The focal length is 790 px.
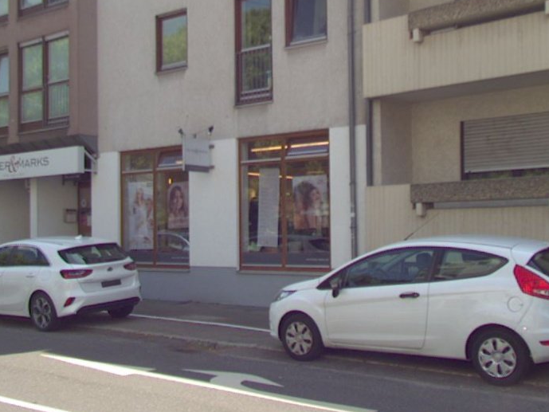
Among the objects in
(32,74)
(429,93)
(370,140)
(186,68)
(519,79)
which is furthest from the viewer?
(32,74)

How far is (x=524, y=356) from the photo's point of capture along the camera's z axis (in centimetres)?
795

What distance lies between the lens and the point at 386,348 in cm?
886

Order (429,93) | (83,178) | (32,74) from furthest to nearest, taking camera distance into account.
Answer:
(32,74) → (83,178) → (429,93)

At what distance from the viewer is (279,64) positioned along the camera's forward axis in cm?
1531

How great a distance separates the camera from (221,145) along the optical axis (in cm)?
1615

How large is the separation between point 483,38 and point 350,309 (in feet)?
17.5

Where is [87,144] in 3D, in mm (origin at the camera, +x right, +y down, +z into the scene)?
(-4341, -1378, 18200)

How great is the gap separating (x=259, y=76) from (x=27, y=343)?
8.07 m

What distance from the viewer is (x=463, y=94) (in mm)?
13242

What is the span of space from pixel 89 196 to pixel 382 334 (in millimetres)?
13732

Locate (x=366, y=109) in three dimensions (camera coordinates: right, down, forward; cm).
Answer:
(159, -165, 1416)

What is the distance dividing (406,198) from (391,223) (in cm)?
49

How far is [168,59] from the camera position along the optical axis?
56.6 ft

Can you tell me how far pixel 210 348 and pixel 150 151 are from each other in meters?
7.16

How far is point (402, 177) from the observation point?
1438cm

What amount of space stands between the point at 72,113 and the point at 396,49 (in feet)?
26.7

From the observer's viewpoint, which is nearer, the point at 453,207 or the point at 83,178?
the point at 453,207

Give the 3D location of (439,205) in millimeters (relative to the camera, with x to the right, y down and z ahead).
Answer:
(2568, -10, 12658)

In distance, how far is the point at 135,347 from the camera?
11.7 m

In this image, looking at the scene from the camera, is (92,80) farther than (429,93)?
Yes

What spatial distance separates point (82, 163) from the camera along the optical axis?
1806cm

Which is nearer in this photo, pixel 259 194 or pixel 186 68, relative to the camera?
pixel 259 194
